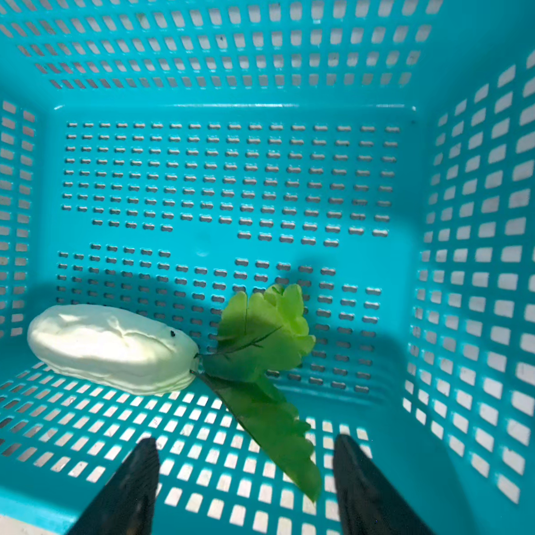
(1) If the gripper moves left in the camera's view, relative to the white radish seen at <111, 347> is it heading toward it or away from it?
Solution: Toward it.
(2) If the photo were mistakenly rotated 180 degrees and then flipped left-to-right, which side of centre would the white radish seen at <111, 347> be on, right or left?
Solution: Left.
